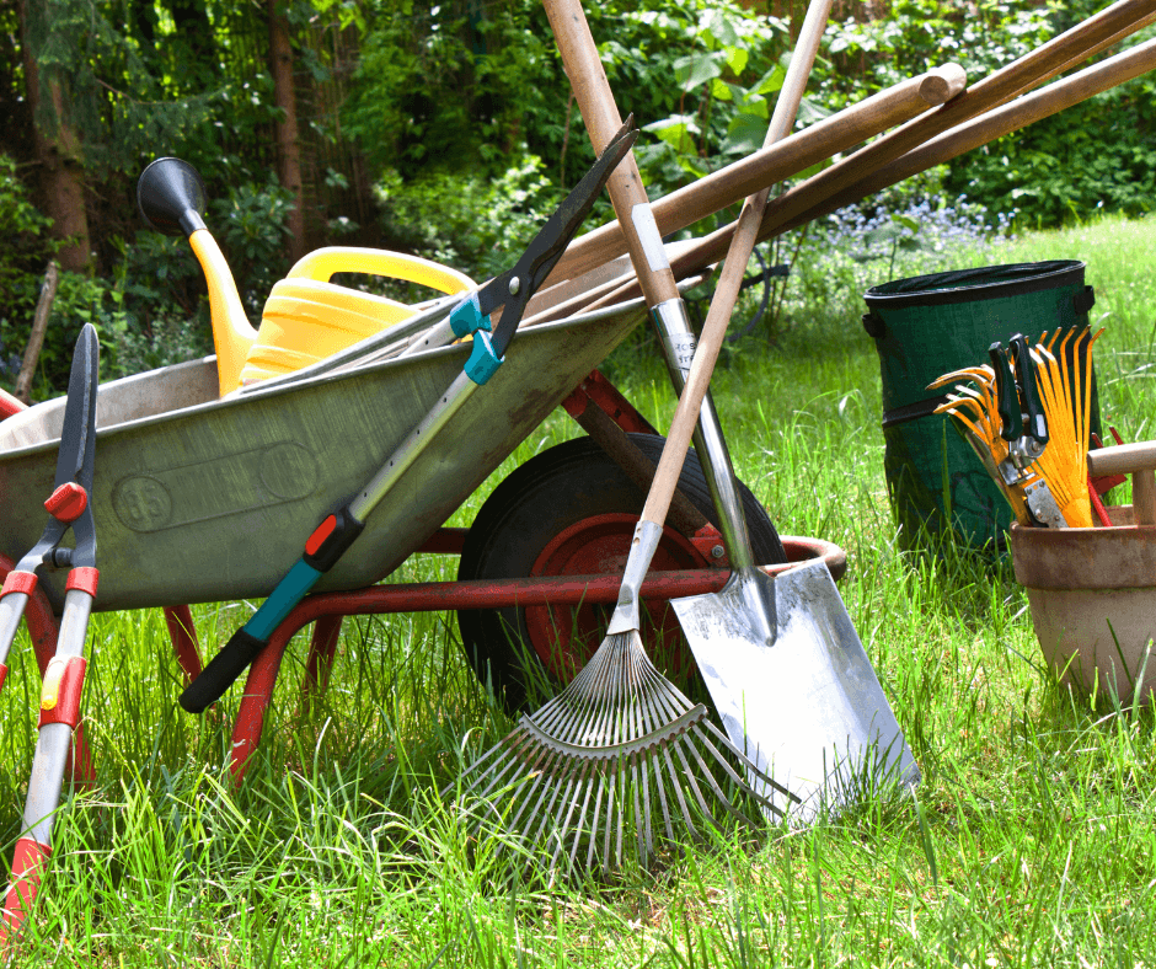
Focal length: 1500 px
### What's the overall length of the long-handled loppers at (427, 429)? I need it in m. Just the number.
0.90

### I need the width of the pruning shears in pot at (1022, 427). I need it in m. Just the number.
0.06

### Grasp planning: width of the black rubber grip at (221, 672)? I need it in m. Just the number.
0.04

### Tell me the actual length of the pruning shears in pot at (1022, 427). I need it in m. Just the number.
0.25

### Please work out how wide the green garden waste bag is. I need it in m. Just the number.
0.50

### Quick one: depth of the green garden waste bag? I need it in m. Just the number.
2.54

